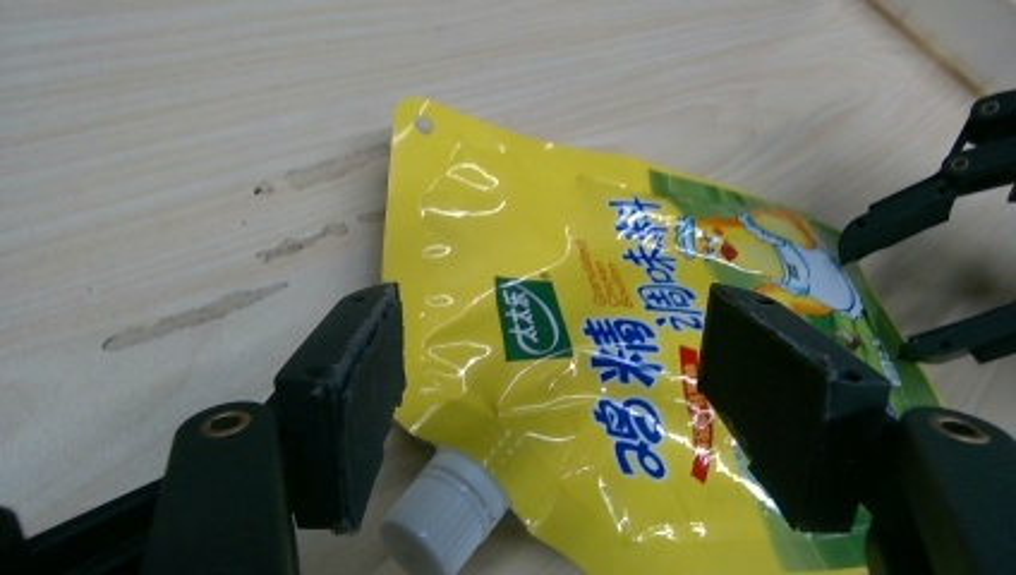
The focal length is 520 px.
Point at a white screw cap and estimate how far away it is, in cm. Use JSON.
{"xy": [442, 518], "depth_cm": 11.8}
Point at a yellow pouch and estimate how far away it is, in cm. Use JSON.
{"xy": [561, 245], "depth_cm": 17.3}
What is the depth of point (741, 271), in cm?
18.1
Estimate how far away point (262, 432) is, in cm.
6.3
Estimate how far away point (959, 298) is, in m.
0.251
